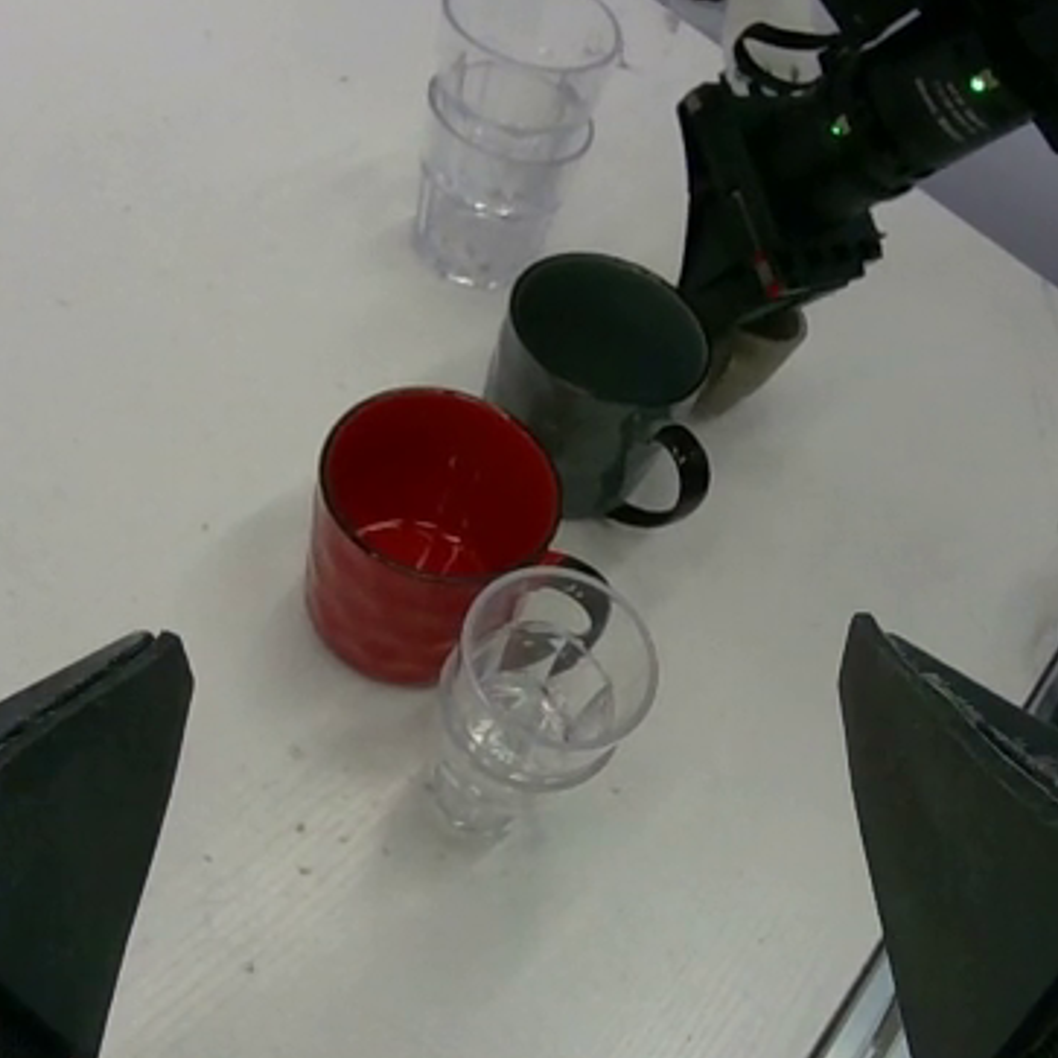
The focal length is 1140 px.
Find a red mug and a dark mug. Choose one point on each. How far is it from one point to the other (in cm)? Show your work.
Red mug: at (438, 494), depth ~ 47.3 cm
Dark mug: at (598, 362), depth ~ 48.9 cm
Gap across the image ~ 8.8 cm
Depth gap = 48.9 - 47.3 = 1.6 cm
Total distance = sqrt(gap across the image**2 + depth gap**2) = sqrt(8.8**2 + 1.6**2) = 8.9 cm
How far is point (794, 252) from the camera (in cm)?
48.3
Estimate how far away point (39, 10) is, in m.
0.634
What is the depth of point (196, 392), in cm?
50.6
